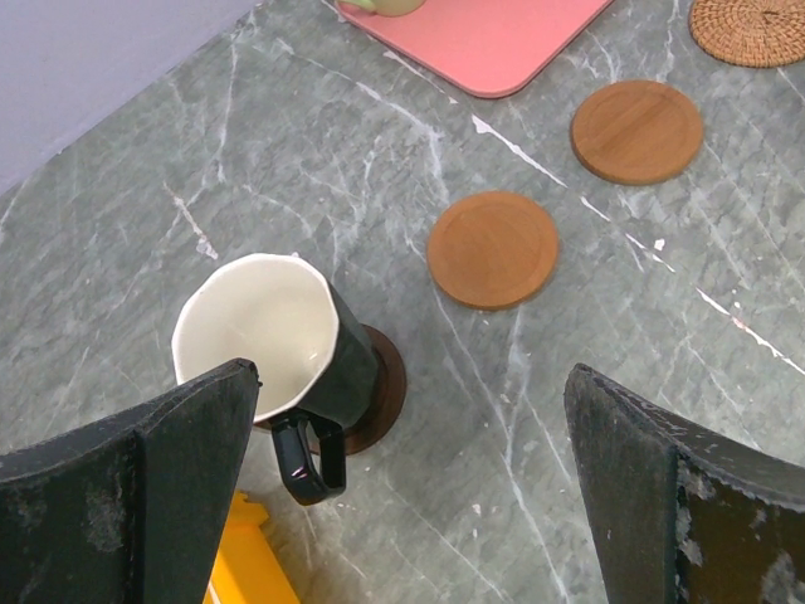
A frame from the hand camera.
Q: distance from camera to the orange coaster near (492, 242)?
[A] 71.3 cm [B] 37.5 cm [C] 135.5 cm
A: [B]
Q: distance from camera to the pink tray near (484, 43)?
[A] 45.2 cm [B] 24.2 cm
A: [A]
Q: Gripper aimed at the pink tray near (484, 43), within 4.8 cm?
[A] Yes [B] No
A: [B]
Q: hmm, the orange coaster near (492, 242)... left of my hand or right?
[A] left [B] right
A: [B]
